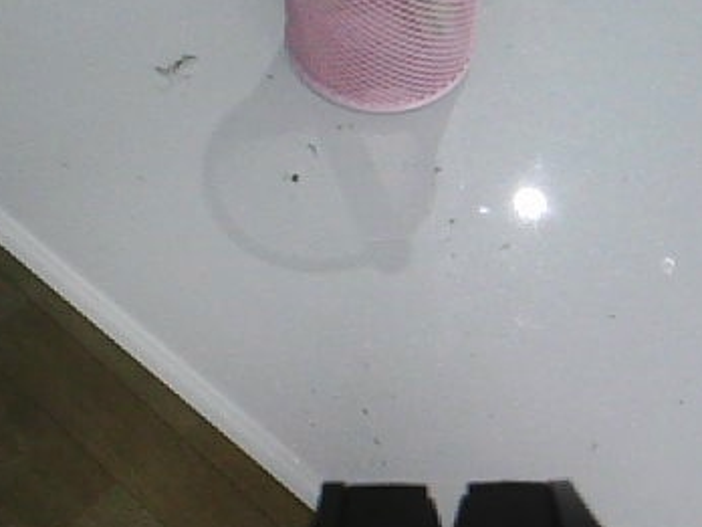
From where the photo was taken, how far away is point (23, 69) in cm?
42.4

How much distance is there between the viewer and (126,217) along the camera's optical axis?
0.390m

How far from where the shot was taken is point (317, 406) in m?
0.353

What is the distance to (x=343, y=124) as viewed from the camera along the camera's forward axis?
1.355 feet

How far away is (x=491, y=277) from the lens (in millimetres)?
379

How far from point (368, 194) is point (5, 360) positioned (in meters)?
0.897

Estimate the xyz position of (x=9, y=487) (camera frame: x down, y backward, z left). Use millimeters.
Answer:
(244, -1113, 369)

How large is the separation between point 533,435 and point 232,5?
0.752 feet

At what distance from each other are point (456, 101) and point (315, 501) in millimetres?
180

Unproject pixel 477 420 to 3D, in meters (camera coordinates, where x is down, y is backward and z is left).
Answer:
(0.056, -0.350, -0.045)

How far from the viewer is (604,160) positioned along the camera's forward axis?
40.5 centimetres

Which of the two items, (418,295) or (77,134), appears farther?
(77,134)

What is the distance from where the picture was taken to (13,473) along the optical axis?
1121 millimetres

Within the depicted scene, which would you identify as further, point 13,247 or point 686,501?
point 13,247

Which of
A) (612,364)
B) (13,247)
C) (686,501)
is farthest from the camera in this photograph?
(13,247)

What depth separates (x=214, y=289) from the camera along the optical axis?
0.375 metres

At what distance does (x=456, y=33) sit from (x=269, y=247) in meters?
0.112

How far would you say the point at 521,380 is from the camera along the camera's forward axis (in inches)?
14.09

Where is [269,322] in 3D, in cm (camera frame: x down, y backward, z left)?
(2.2, -36.9, 3.0)

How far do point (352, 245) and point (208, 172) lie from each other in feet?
0.214

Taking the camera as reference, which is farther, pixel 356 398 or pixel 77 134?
pixel 77 134

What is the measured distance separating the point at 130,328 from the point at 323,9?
13.7 centimetres

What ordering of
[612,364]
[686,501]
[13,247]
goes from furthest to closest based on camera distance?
[13,247] > [612,364] > [686,501]
